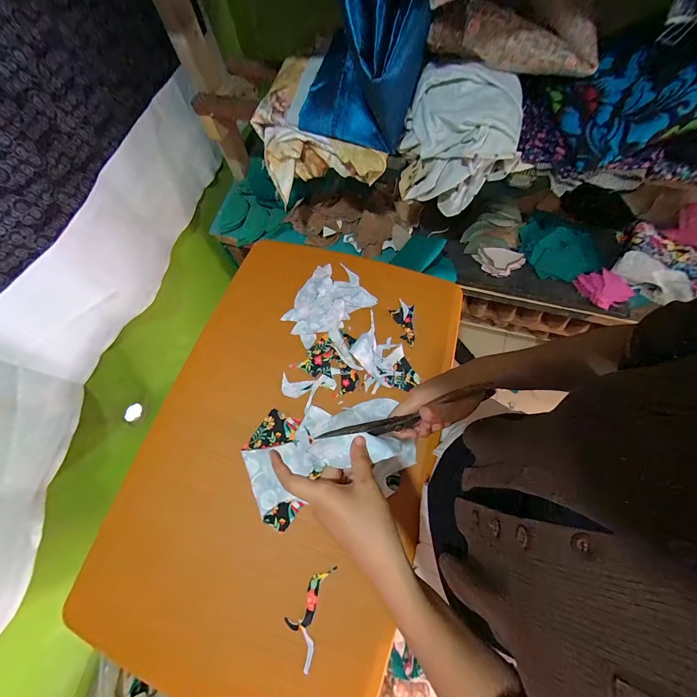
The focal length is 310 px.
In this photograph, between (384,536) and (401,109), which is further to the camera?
(401,109)

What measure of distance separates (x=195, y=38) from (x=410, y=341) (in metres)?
0.714

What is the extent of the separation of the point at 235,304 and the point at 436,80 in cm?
54.0

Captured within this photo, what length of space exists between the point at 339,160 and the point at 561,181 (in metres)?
0.377

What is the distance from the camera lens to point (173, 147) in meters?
0.735

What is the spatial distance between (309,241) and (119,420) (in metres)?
0.669

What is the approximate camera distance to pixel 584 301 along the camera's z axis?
2.270ft

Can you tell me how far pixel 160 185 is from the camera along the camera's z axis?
28.56 inches

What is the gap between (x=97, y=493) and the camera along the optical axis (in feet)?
2.341

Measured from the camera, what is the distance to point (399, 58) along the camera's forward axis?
452 mm

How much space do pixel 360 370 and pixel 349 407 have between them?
7.0 centimetres

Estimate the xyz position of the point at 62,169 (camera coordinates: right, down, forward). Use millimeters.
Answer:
(-468, -293, 508)

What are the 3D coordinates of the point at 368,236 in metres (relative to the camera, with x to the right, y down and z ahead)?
(0.050, -0.283, 0.779)

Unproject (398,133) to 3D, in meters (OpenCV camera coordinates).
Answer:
(0.085, -0.364, 0.524)

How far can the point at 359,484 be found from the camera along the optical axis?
0.280m

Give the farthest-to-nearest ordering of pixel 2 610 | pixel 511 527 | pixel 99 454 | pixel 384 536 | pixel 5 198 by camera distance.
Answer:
pixel 99 454 → pixel 2 610 → pixel 5 198 → pixel 384 536 → pixel 511 527

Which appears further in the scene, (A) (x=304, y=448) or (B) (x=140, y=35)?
(B) (x=140, y=35)

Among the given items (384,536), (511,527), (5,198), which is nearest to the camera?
(511,527)

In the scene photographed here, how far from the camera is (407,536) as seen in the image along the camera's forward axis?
46.2 cm

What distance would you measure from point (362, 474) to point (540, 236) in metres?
0.721

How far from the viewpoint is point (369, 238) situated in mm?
780

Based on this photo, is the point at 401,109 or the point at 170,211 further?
the point at 170,211

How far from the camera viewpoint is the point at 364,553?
0.825 ft
